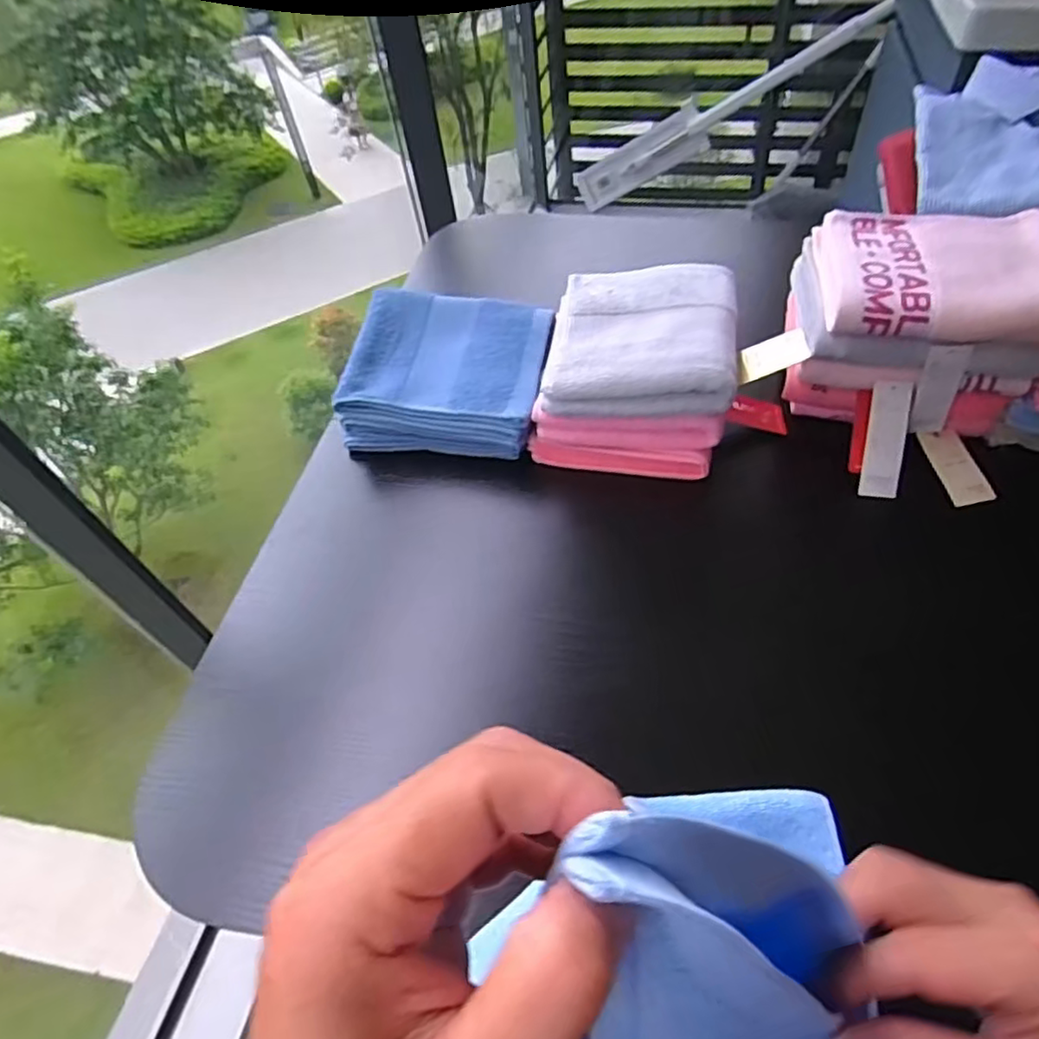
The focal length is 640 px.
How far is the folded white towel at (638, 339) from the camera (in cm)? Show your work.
Opposite edges: (548, 349), (737, 349)
Actual size ≈ 17.2 cm
Apparent size = 737 − 548 = 189 px
Distance = focal length × actual size ÷ apparent size = 640 × 17.2 ÷ 189 = 58.2 cm
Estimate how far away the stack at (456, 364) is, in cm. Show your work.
Opposite edges: (339, 378), (540, 378)
Actual size ≈ 19.6 cm
Apparent size = 540 − 339 = 201 px
Distance = focal length × actual size ÷ apparent size = 640 × 19.6 ÷ 201 = 62.4 cm
